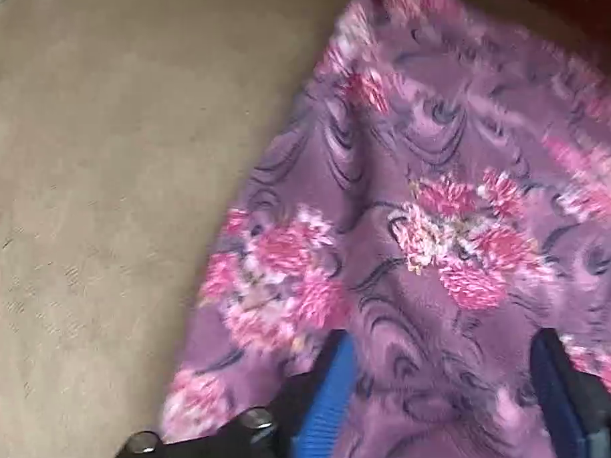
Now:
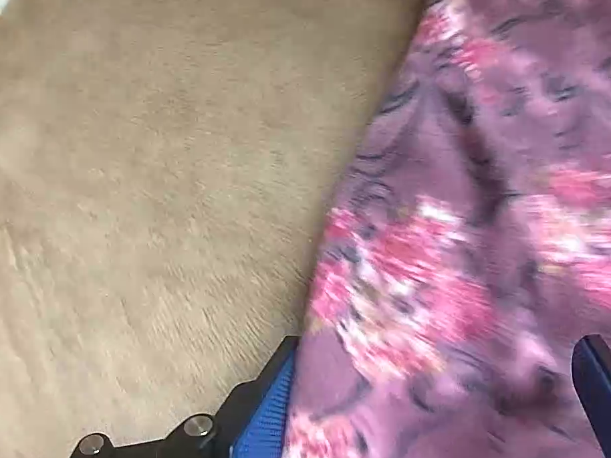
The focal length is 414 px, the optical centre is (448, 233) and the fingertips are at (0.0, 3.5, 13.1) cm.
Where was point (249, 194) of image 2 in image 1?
[176, 194]
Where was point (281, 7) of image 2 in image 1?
[221, 35]
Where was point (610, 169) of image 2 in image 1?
[484, 183]
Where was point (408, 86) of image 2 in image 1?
[303, 110]
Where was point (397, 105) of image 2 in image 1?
[293, 126]
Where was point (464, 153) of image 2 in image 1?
[341, 169]
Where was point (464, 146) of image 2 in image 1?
[341, 163]
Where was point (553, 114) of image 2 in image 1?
[433, 135]
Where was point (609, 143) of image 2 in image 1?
[487, 160]
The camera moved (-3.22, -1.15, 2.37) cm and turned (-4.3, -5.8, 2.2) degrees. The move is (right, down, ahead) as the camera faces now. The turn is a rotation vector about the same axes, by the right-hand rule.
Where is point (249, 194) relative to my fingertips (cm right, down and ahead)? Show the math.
In image 1: (176, 194)
Lens distortion: too large to triangulate
Estimated depth ≈ 13.6 cm
Right of the camera ≈ -7.2 cm
Down from the camera ≈ -1.4 cm
Offset = (right, down, depth) - fingertips = (-7.2, -1.4, 13.6) - (0.0, 3.5, 13.1) = (-7.2, -4.9, 0.5) cm
Between the fingers? no
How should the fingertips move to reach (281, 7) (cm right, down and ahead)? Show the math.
In image 1: (221, 35)
Lens distortion: too large to triangulate
Estimated depth ≈ 16.5 cm
Right of the camera ≈ -8.0 cm
Down from the camera ≈ -10.9 cm
Offset = (right, down, depth) - fingertips = (-8.0, -10.9, 16.5) - (0.0, 3.5, 13.1) = (-8.0, -14.4, 3.4) cm
Between the fingers? no
